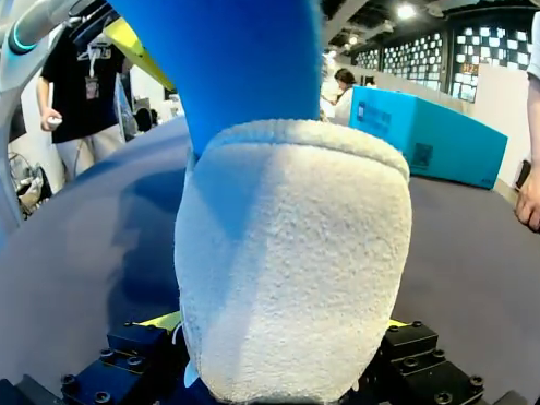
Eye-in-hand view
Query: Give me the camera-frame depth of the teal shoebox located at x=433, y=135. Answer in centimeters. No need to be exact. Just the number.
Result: 32
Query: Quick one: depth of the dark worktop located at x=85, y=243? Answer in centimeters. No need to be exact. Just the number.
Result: 18
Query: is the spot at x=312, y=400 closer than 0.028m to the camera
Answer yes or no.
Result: No.
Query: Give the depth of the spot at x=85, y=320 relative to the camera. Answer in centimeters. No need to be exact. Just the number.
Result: 11
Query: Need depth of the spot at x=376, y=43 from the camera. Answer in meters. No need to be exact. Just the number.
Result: 4.95
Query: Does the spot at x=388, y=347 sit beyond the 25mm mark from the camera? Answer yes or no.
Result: Yes.
